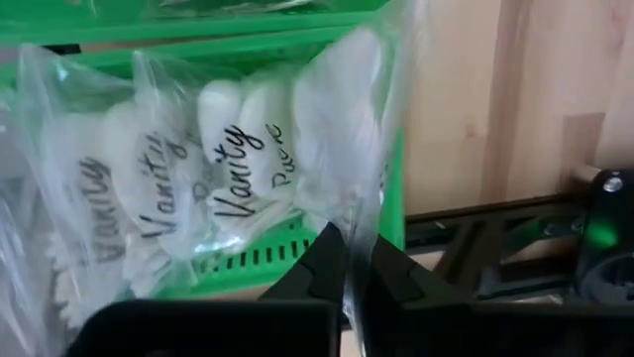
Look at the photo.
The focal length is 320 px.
The green tray located at column 218, row 51 is how far from the camera? In millimetres, please. Digits only.

122

Say how much deeper the spot at column 426, row 44 sits than the spot at column 185, row 206. In millimetres, please. Digits only.

53

Estimate depth: the spot at column 607, row 46. In millimetres, please. Digits only.

202

Which is closer: the spot at column 416, row 178, the spot at column 256, row 64?

spot at column 256, row 64

Next, the distance between the green tray located at column 218, row 51 and the spot at column 416, row 178. In millimetres, please. Digits only.

148

Tell me the distance between the camera and the spot at column 468, row 228. In millimetres, please. Digits only.

208

How far is the spot at column 524, row 122 from me, looking through this camera? In millimetres, please. Digits only.

213

